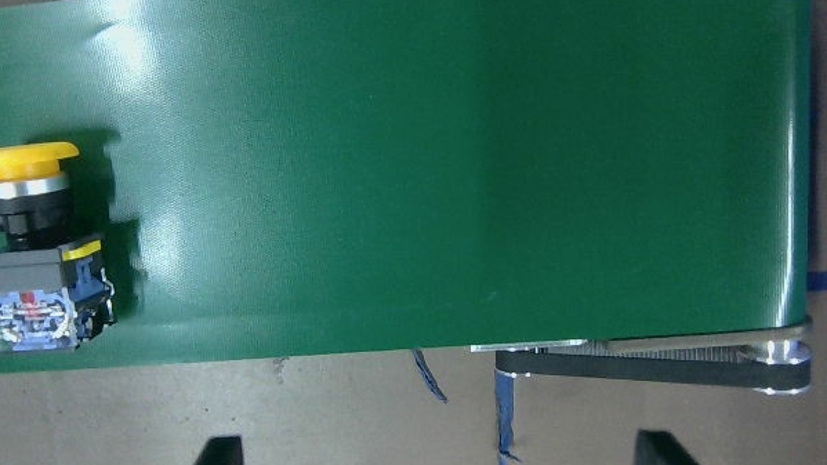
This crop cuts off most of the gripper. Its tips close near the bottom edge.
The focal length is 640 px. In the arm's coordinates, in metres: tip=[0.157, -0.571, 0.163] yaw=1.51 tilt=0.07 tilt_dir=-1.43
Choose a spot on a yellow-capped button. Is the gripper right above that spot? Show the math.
Yellow-capped button: pixel (36, 160)
Where the gripper would land: (436, 328)
Offset right in the picture ≈ -0.151 m
Offset up in the picture ≈ 0.072 m
Picture right, in the arm's axes = (cos(yaw), sin(yaw)) = (cos(1.51), sin(1.51)) = (0.061, 0.998)
Picture up, in the arm's axes = (-sin(yaw), cos(yaw)) = (-0.998, 0.061)
Move = offset right × picture right + offset up × picture up = -0.151 × (0.061, 0.998) + 0.072 × (-0.998, 0.061) = (-0.081, -0.146) m
Target = tip + move = (0.157, -0.571) + (-0.081, -0.146) = (0.076, -0.717) m
Length of the move = √((-0.081)² + (-0.146)²) = 0.167 m
Lined up (within 0.02 m)? 0.167 ≥ 0.02, so no
